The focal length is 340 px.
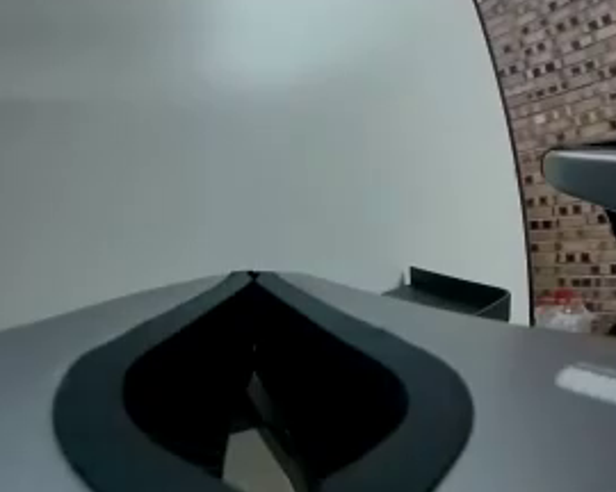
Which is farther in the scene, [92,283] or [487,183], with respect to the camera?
[487,183]

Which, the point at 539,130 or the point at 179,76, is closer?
the point at 179,76

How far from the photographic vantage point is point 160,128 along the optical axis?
21.1 centimetres

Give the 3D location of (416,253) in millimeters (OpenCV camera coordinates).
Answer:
(100, 10, 333)

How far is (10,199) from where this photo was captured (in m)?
0.170

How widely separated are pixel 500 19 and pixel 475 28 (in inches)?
83.46

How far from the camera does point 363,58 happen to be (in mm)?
290

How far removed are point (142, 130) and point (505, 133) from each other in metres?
0.420

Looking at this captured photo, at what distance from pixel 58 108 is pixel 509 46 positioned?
2534mm

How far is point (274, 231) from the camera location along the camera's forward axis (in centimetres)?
26.1

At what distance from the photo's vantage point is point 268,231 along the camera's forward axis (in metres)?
0.258

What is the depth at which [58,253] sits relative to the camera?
7.50 inches

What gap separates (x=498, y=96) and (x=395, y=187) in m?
0.229

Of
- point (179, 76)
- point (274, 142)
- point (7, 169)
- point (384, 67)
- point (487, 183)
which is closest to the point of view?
point (7, 169)

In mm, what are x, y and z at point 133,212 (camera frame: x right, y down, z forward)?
(-113, -16, 210)

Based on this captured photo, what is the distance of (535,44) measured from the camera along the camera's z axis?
1.745 meters

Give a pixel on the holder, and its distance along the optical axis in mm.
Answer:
(459, 290), 283 mm

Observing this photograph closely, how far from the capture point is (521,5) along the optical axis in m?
1.690
